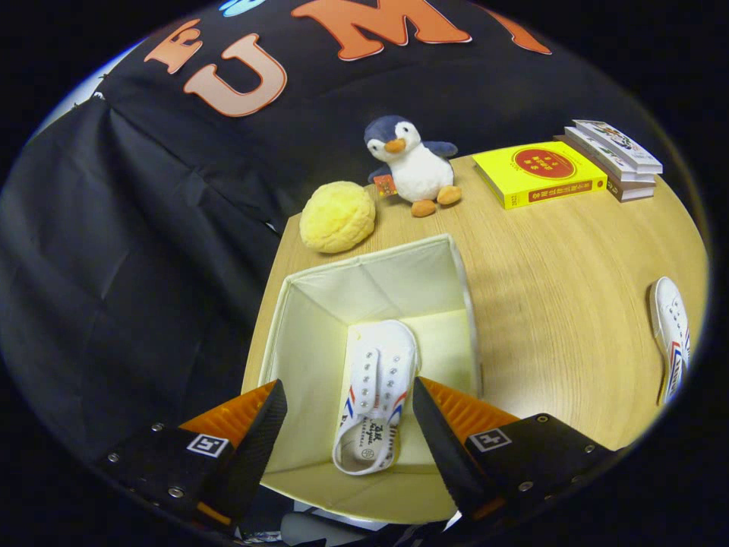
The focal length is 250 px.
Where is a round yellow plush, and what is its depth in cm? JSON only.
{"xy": [338, 216], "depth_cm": 44.0}
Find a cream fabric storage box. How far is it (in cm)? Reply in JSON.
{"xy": [308, 304], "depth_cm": 31.9}
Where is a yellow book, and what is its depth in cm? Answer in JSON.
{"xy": [539, 175], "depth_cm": 31.6}
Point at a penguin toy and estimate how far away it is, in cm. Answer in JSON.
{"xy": [410, 165], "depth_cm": 39.4}
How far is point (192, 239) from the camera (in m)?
0.80
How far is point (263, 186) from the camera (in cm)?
82.8
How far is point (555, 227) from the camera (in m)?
0.29
